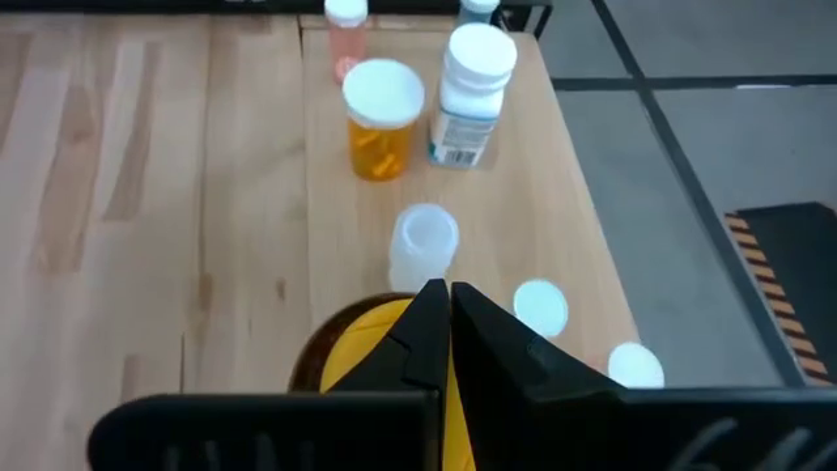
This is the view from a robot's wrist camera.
If you use the white-capped bottle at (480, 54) as a reference, is the small pink vial on the left or the right in the photo?
left
Is the white-capped bottle less than 5 cm in width? True or false?
true
From this view, does the white cap at (382, 84) appear narrower than 2.1 cm? True or false?
false
